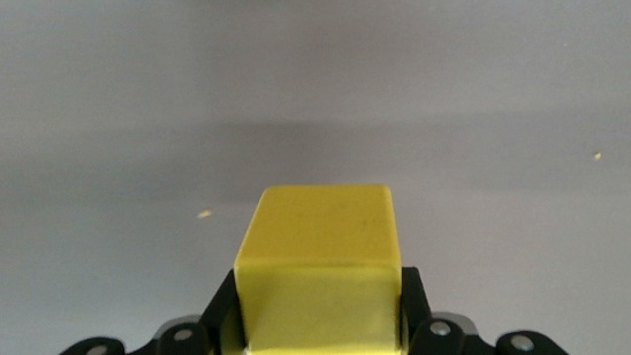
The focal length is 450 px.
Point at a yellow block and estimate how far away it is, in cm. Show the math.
Position in the image: (318, 263)
Edge pixels: (236, 284), (400, 284)
Size in the image = 400 - 236 = 164 px
Real size ≈ 4.7 cm
Distance = focal length · real size / size in the image = 450 · 4.7 / 164 = 12.9 cm
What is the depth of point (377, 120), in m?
0.26
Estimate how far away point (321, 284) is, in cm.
12.6
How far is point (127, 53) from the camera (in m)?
0.25
